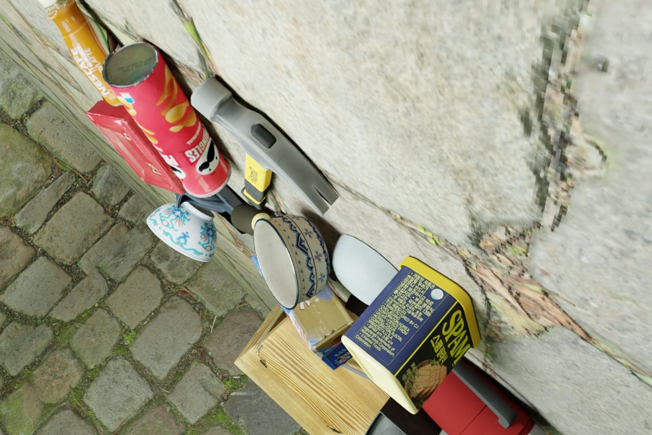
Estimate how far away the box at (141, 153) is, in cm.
86.9
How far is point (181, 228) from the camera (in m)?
1.07
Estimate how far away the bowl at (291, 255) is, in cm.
71.5
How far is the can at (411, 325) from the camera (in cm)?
58.4
